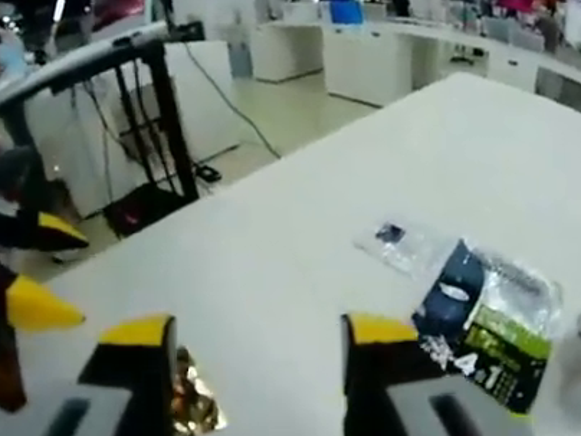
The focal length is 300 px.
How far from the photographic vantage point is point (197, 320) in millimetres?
206

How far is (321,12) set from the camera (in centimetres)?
262.8

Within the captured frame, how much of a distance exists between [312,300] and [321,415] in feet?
0.287

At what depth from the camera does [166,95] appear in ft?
1.733

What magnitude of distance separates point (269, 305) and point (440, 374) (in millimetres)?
155

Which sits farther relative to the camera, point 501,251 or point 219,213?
point 219,213

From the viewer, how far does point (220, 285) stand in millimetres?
231

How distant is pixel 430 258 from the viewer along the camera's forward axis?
23.8cm

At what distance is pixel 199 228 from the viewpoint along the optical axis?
11.30 inches

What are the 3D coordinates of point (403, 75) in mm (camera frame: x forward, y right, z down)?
(2297, 1018, -1206)

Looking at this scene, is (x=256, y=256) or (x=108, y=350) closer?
(x=108, y=350)

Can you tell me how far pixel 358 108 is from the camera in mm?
2544

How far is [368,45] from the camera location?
7.327 feet

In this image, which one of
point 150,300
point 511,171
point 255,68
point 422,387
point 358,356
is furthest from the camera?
point 255,68

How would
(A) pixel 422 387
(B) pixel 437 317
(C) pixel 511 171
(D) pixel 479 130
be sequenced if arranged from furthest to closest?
1. (D) pixel 479 130
2. (C) pixel 511 171
3. (B) pixel 437 317
4. (A) pixel 422 387

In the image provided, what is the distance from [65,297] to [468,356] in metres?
0.326

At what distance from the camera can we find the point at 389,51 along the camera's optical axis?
6.992 ft

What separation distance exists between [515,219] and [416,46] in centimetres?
270.2

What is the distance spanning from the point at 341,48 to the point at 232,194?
2670 mm

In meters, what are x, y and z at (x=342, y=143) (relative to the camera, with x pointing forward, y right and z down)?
(0.408, 0.074, -0.103)

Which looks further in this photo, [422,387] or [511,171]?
[511,171]

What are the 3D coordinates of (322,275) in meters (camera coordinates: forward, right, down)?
(0.235, 0.026, 0.046)

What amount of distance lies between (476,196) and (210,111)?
6.054 ft
